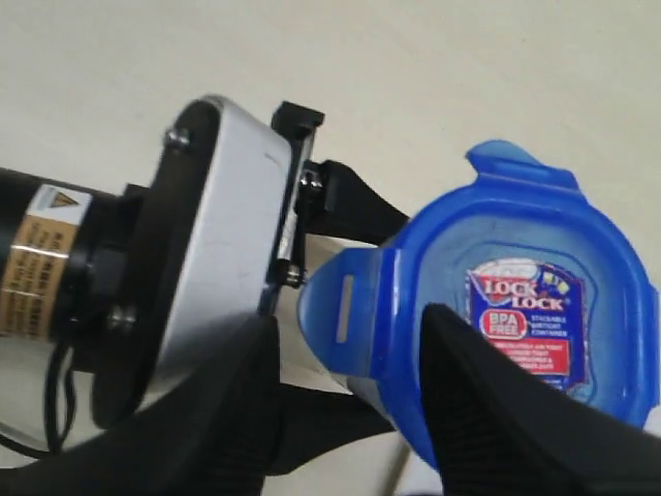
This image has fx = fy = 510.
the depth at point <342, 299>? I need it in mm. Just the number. 152
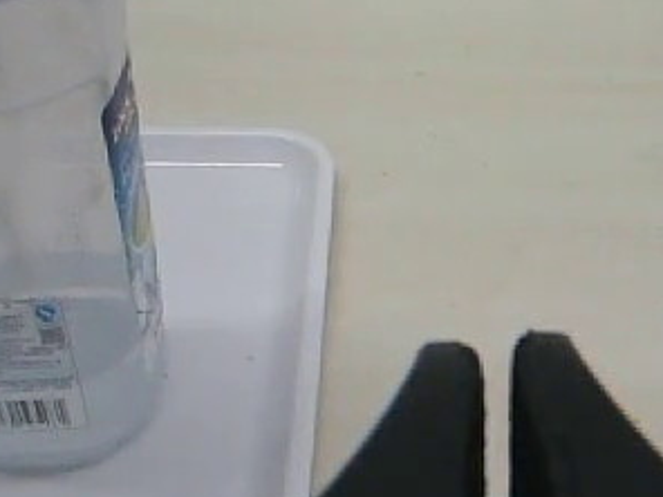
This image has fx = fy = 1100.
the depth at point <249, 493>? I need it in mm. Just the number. 343
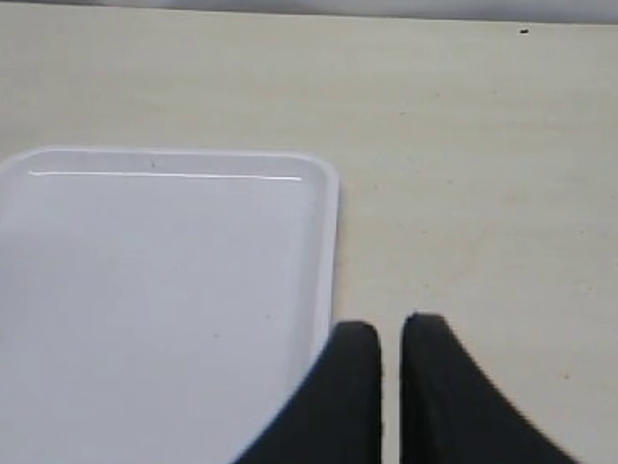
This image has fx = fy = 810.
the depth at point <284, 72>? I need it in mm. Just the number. 609
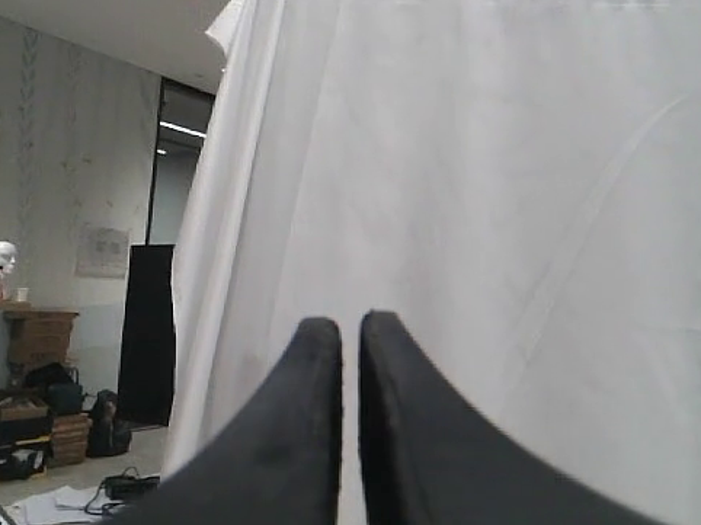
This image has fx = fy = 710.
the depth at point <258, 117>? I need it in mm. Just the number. 1029
